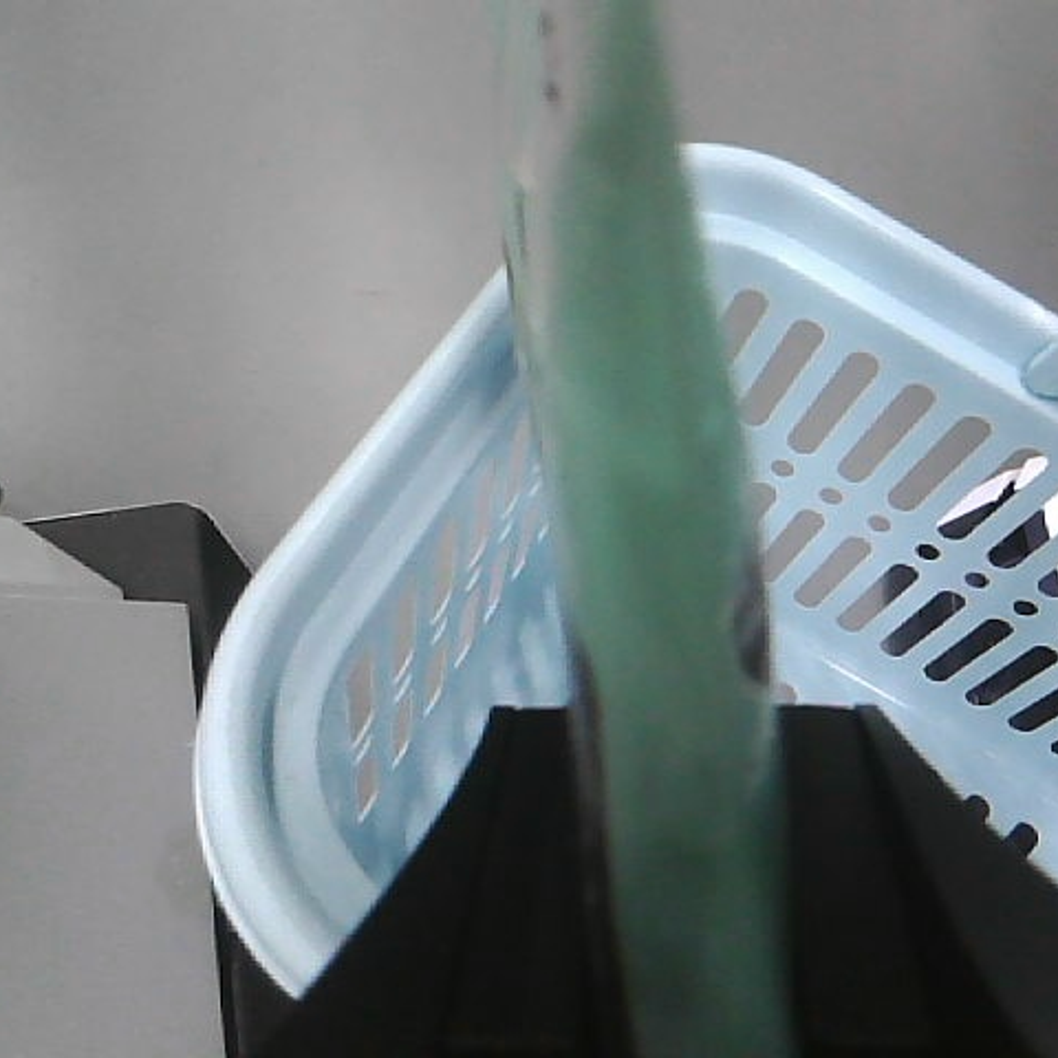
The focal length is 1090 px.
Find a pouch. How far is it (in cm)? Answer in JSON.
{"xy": [638, 441], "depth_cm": 7.3}
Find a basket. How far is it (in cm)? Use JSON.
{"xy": [258, 728], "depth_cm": 19.1}
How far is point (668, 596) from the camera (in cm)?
7.5
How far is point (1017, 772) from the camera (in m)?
0.387
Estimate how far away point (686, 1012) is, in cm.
7.8
